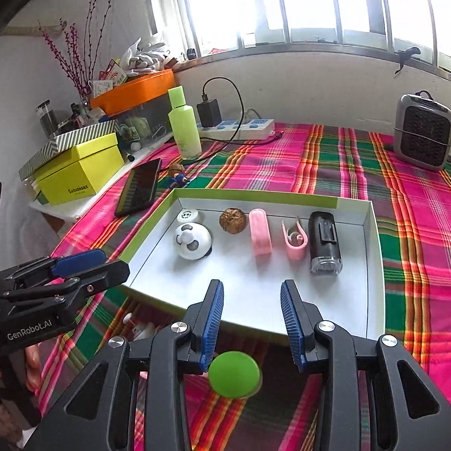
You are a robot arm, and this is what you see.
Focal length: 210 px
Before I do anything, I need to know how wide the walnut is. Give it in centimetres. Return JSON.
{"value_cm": 2.9}
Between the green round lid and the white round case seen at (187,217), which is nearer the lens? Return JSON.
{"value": "green round lid"}
